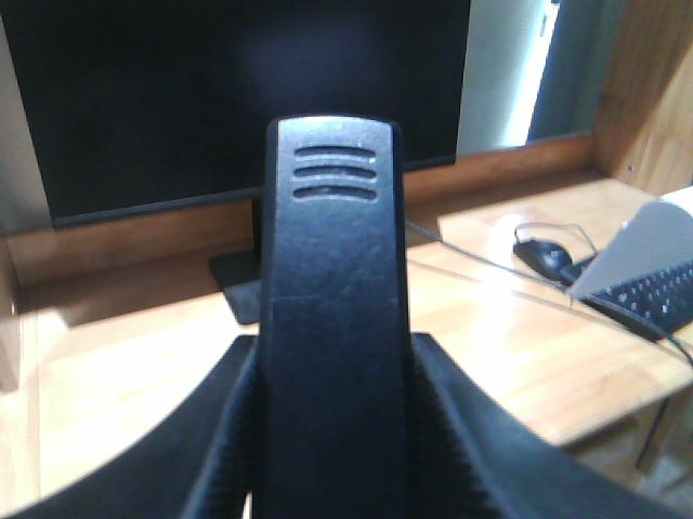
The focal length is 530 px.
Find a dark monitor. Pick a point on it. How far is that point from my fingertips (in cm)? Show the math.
Where the fingertips would meet: pixel (333, 370), depth ~ 12.0 cm
Dark monitor: pixel (153, 97), depth ~ 58.1 cm
Forward = object depth - fingertip depth = 58.1 - 12.0 = 46.1 cm
Right of the fingertips ~ -19.4 cm
Down from the fingertips ~ -18.1 cm
Straight-line distance = sqrt(forward**2 + right**2 + down**2) = sqrt(46.1**2 + (-19.4)**2 + (-18.1)**2) = 53.2 cm
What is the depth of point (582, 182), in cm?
103.8
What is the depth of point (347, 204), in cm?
10.8
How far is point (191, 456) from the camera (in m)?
0.070
